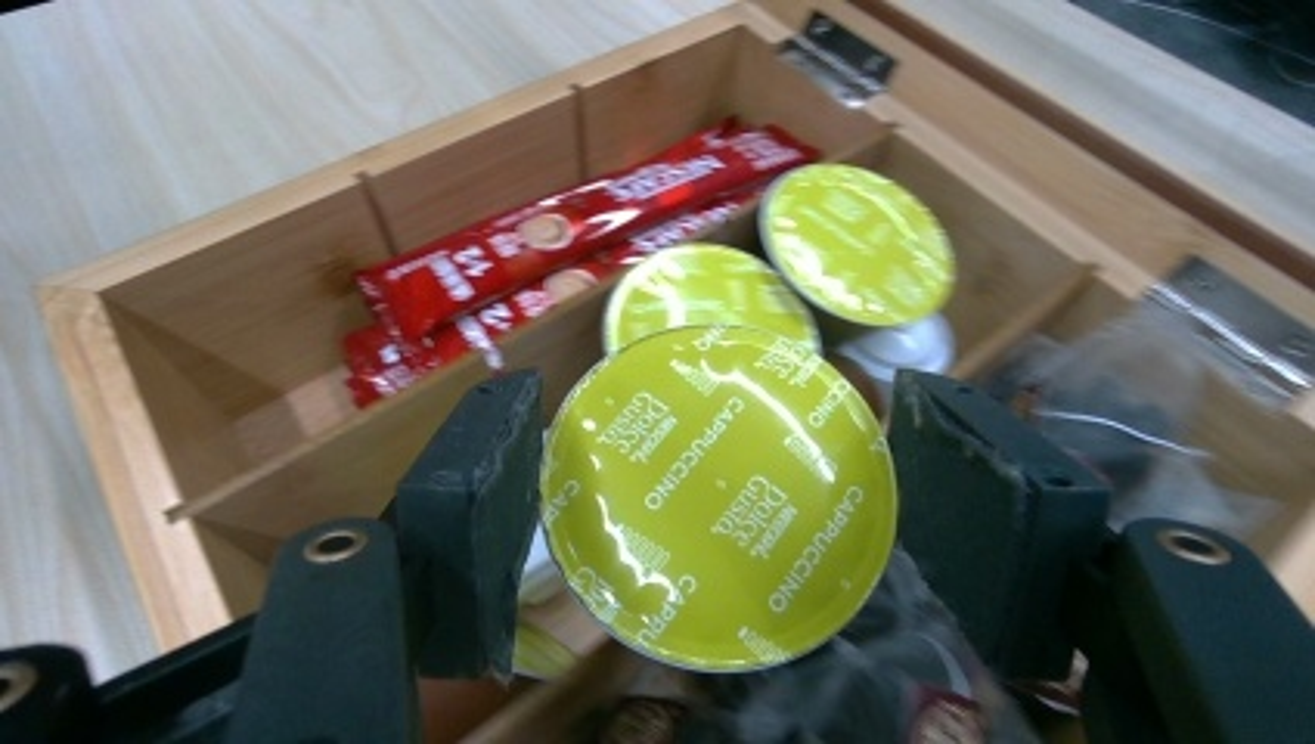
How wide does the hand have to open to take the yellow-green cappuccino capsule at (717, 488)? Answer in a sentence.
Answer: The yellow-green cappuccino capsule at (717, 488) is roughly 1.9 inches across.
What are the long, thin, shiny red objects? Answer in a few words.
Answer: Nescafé coffee sachets
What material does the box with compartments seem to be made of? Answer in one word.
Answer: Wood
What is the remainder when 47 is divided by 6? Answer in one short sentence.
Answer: The remainder is 5.
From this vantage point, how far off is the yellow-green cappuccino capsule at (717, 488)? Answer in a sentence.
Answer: The camera is separated from the yellow-green cappuccino capsule at (717, 488) by 3.6 inches.
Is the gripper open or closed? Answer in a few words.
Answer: Partly open, fingers apart
